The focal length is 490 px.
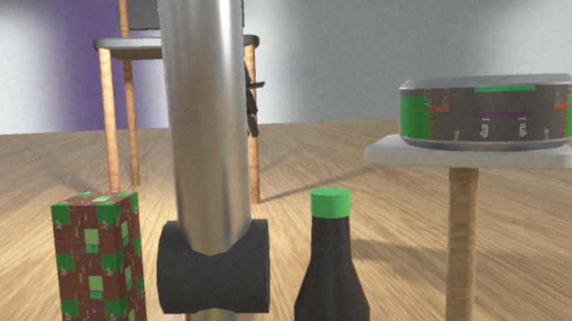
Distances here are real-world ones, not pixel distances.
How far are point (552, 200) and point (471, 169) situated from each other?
3.993ft

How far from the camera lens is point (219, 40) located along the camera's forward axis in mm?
420

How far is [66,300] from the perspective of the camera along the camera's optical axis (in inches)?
20.47

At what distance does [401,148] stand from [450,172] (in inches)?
1.72

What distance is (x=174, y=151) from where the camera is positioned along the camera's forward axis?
1.486 ft

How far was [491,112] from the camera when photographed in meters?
0.23

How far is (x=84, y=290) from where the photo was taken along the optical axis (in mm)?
517

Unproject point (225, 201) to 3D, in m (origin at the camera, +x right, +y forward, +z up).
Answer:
(-0.056, 0.454, -0.038)

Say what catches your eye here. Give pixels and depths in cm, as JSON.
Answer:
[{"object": "box", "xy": [101, 284], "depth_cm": 51.4}, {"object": "can", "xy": [489, 112], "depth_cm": 23.0}, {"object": "bottle", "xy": [331, 301], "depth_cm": 36.4}]

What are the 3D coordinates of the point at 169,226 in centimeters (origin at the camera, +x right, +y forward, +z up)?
(-11.7, 48.9, -6.6)

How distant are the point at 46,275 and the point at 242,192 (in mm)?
568

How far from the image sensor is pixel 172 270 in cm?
46.0

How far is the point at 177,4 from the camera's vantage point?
41.0 centimetres

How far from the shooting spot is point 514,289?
76.3cm
